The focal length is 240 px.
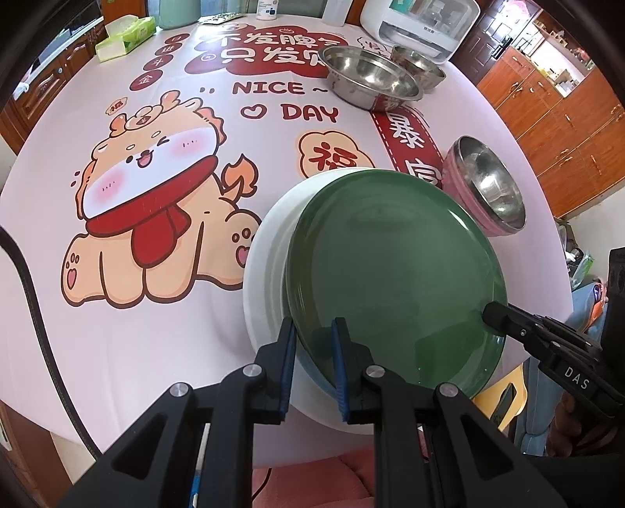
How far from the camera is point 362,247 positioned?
152mm

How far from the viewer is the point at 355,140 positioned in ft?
0.80

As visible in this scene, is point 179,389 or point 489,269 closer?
point 179,389

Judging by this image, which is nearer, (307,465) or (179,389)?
(179,389)

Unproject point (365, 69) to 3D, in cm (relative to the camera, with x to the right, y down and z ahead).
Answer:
(8.5, -30.3, 27.3)

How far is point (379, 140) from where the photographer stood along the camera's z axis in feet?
0.83

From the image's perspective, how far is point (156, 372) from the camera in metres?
0.14

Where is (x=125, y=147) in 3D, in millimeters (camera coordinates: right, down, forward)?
(-204, -129, 182)

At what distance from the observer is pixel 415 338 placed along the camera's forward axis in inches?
5.61

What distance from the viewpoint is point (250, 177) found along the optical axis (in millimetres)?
201

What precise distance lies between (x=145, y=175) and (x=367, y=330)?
23.4 cm

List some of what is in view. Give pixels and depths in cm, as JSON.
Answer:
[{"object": "white plate", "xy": [265, 254], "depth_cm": 16.4}, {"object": "green plate", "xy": [391, 274], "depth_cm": 15.2}, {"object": "table", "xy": [156, 312], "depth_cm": 15.3}]

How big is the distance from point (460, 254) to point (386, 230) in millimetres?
70

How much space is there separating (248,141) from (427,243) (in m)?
0.19

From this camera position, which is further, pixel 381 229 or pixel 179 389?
pixel 381 229

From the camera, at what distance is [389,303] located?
14.6 centimetres

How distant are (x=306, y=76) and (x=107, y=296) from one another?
36.4 centimetres

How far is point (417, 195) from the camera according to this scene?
17.1cm
